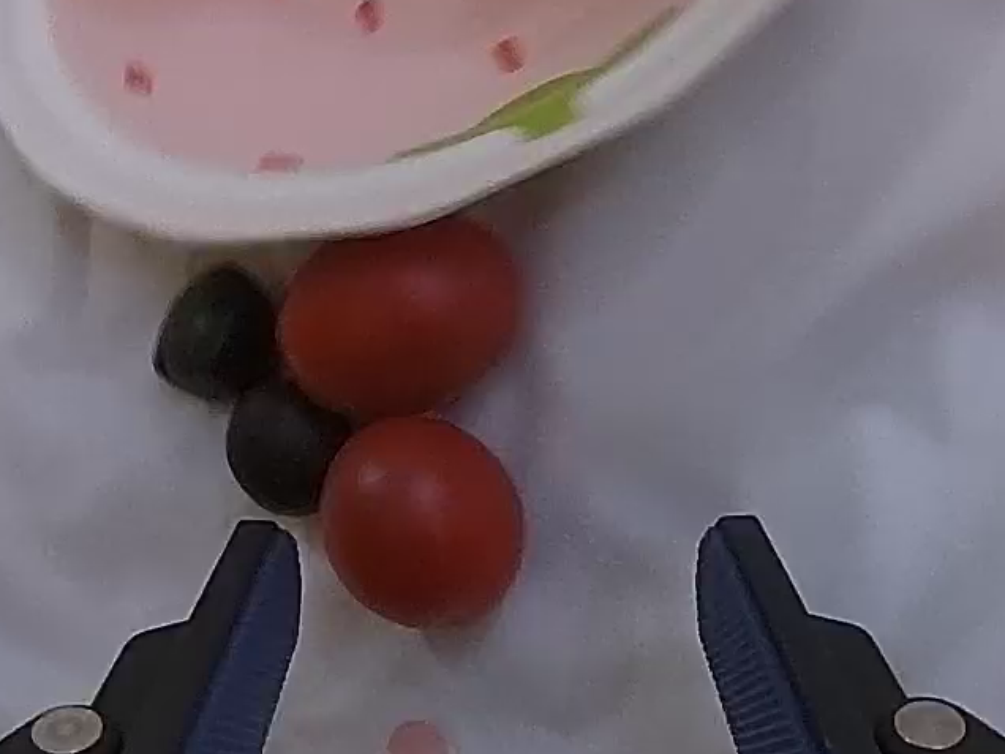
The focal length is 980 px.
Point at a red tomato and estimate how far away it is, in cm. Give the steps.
Pixel: (419, 511)
Opposite edges: (423, 416), (423, 628)
Apparent size = 628 - 416 = 212 px
Real size: about 3.2 cm
Distance = focal length * real size / apparent size = 980 * 3.2 / 212 = 14.8 cm
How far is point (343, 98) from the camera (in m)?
0.177
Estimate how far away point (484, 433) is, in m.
0.154
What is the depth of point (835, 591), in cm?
12.8
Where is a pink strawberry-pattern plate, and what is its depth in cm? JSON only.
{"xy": [392, 32], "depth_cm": 18.2}
